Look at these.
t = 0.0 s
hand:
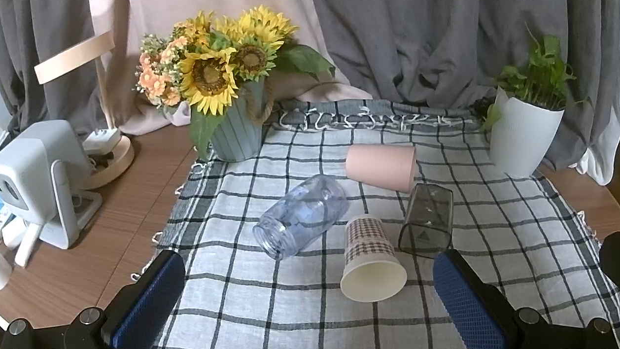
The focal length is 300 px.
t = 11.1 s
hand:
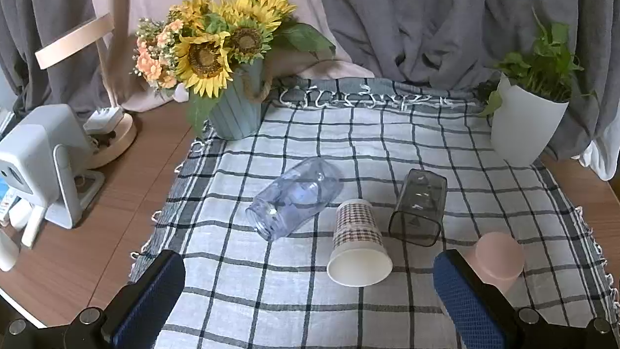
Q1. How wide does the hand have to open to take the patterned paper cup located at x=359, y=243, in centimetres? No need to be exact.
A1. 6 cm.

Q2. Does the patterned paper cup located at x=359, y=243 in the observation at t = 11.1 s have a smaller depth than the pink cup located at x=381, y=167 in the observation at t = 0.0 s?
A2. Yes.

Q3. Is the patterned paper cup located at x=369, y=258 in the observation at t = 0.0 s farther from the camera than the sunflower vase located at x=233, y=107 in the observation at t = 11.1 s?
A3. No.

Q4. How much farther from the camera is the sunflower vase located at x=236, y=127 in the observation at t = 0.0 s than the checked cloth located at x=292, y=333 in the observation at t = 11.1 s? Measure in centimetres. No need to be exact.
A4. 21 cm.

